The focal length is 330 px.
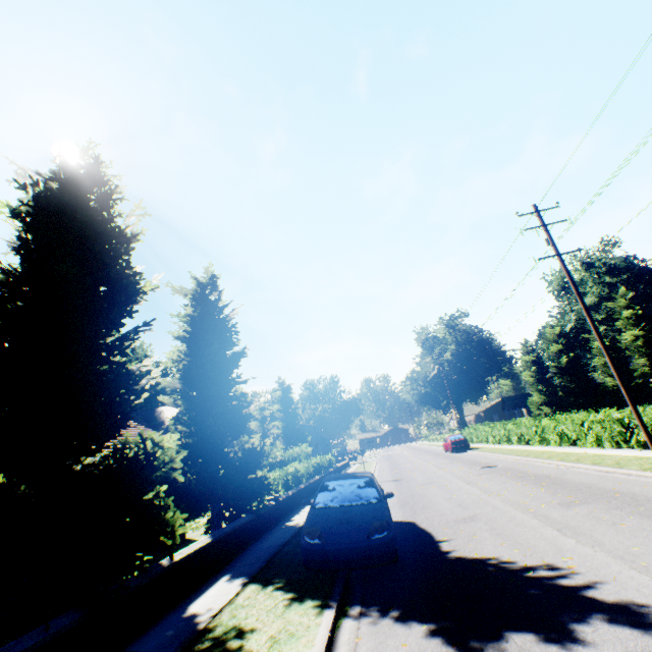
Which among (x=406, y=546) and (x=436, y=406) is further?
(x=436, y=406)

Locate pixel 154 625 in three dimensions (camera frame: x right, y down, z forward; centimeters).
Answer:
(-293, 510, 556)

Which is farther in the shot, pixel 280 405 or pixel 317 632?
pixel 280 405

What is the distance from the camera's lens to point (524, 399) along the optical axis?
55.2m

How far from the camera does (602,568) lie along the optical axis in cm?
491

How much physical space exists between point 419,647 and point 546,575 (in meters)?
2.56

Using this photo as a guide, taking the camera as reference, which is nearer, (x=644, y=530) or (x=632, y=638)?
(x=632, y=638)

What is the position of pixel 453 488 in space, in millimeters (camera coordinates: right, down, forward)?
(5313, 6752, 13547)

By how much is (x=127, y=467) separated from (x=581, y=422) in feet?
73.8

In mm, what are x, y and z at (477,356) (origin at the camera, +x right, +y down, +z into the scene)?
(28859, 5733, 62188)

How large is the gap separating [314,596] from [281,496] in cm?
924

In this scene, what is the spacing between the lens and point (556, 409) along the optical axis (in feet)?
138

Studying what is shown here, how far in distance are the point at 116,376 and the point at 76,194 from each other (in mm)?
4855

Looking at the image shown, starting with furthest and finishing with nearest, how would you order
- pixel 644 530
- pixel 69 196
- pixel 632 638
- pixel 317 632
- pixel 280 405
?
pixel 280 405 → pixel 69 196 → pixel 644 530 → pixel 317 632 → pixel 632 638

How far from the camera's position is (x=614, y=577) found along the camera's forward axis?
462 centimetres

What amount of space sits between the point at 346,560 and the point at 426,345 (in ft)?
207

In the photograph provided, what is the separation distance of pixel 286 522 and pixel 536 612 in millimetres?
9965

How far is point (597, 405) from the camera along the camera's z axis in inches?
1619

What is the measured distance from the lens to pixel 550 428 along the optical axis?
2106 centimetres

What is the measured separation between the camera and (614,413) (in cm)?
1566

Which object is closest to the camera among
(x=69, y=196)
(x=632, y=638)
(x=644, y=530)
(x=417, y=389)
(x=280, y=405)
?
(x=632, y=638)

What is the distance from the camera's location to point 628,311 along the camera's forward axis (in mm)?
44281

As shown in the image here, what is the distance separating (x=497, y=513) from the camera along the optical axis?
8.75m
